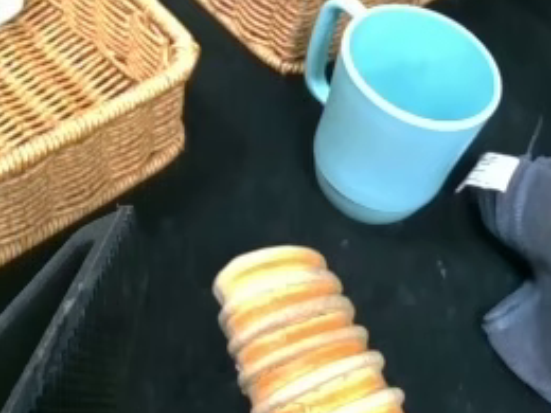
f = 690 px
Pulling the cup to centre it in the picture: is the trailing edge its right or left side?
right
If the image were mirrored left to right before planning, on which side, right or left, would the cup appear?
left
